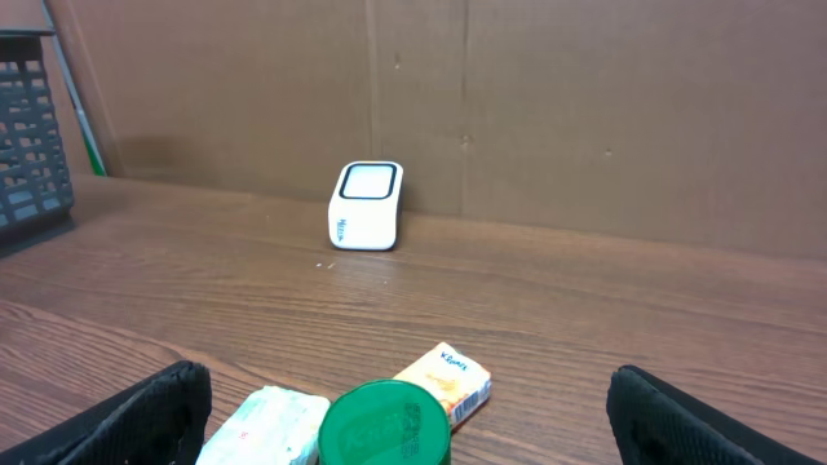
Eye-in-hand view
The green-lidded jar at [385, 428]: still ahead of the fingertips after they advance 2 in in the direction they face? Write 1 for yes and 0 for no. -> 1
